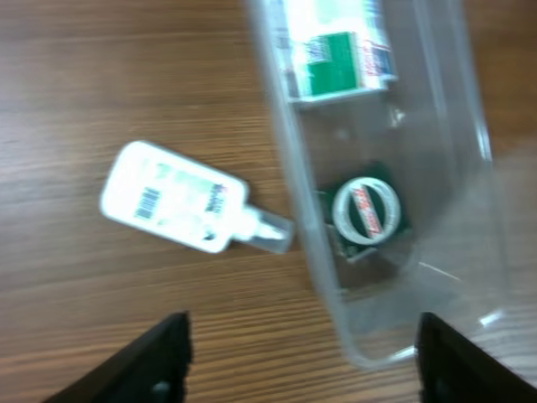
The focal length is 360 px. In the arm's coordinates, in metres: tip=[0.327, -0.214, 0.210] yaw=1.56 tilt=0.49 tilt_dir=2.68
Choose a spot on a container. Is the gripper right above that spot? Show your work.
Container: at (408, 128)
Spot straight below the gripper: (248, 239)
Error right in the picture ≈ 0.150 m
Error up in the picture ≈ 0.101 m
Picture right, in the arm's axes = (cos(yaw), sin(yaw)) = (cos(1.56), sin(1.56)) = (0.011, 1.000)
Picture up, in the arm's axes = (-sin(yaw), cos(yaw)) = (-1.000, 0.011)
Move = error right × picture right + error up × picture up = 0.150 × (0.011, 1.000) + 0.101 × (-1.000, 0.011) = (-0.099, 0.151) m
Target = tip + move = (0.327, -0.214) + (-0.099, 0.151) = (0.228, -0.063) m
Length of the move = √((-0.099)² + 0.151²) = 0.181 m
Lined up (within 0.02 m)? 0.181 ≥ 0.02, so no
